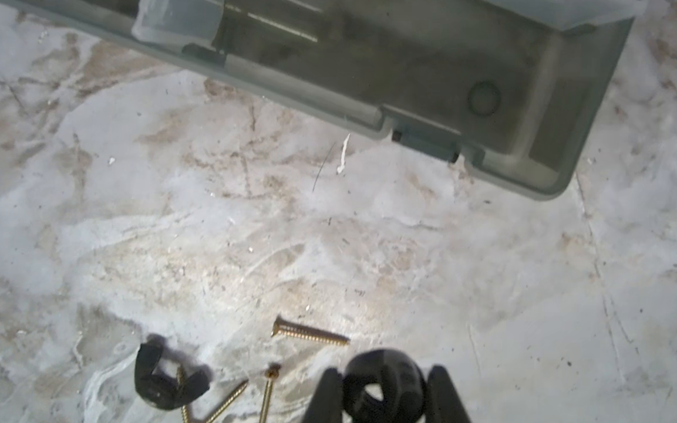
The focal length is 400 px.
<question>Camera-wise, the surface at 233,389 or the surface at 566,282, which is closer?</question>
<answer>The surface at 566,282.</answer>
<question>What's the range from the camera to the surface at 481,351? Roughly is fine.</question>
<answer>Approx. 21 cm.</answer>
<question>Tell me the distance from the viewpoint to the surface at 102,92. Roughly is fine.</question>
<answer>Approx. 19 cm.</answer>
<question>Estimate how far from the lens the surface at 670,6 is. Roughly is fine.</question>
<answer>Approx. 16 cm.</answer>
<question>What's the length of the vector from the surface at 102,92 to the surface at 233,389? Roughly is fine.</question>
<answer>Approx. 15 cm.</answer>
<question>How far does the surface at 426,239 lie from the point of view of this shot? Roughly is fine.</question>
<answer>Approx. 20 cm.</answer>
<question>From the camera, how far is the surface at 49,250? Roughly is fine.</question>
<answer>Approx. 22 cm.</answer>
